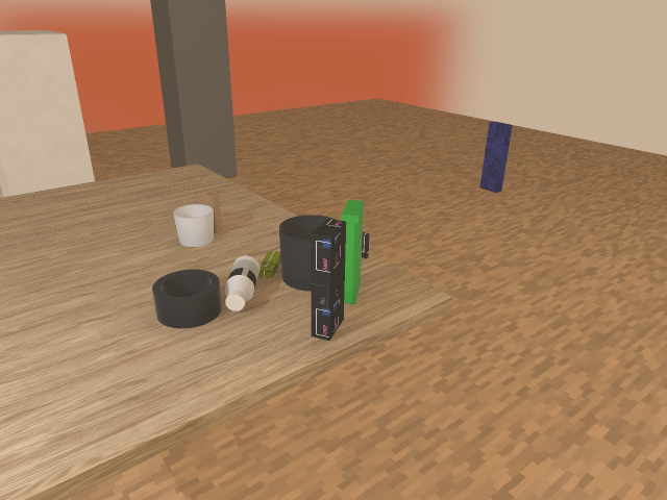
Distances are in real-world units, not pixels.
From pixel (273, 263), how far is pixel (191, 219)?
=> 20 cm
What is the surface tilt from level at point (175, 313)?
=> 90 degrees
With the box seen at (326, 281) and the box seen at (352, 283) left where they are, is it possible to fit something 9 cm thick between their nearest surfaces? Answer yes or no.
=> No
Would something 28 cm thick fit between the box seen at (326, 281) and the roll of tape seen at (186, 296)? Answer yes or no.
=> No
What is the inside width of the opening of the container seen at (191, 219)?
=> 7 cm
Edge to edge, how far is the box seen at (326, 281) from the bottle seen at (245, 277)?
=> 12 cm
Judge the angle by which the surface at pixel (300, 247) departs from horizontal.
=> 89 degrees
